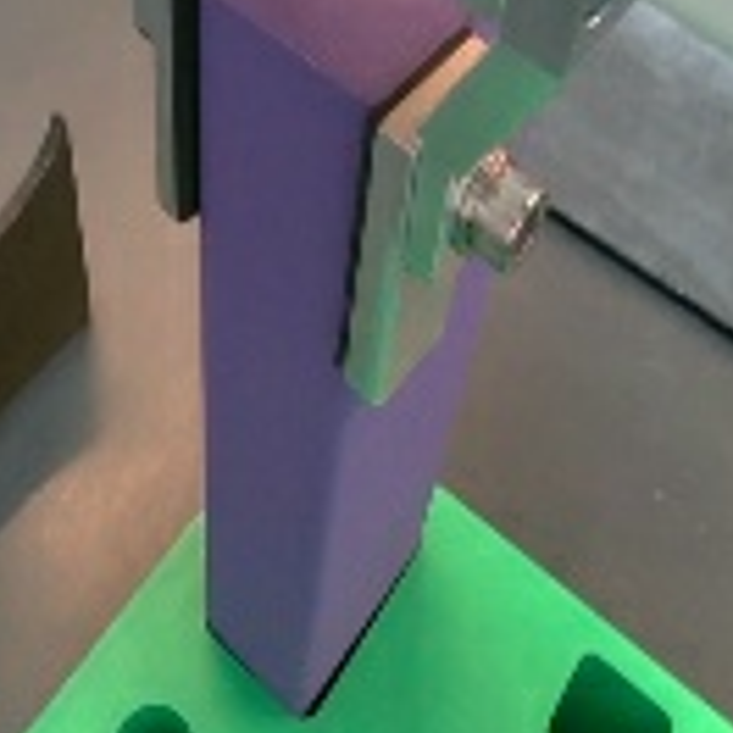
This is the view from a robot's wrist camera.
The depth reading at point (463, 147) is 12 cm.
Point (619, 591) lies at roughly 32 cm from the camera.
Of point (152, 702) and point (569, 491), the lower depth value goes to point (152, 702).
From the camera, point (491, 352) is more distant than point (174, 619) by 14 cm.
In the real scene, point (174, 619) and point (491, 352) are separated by 18 cm, point to point.
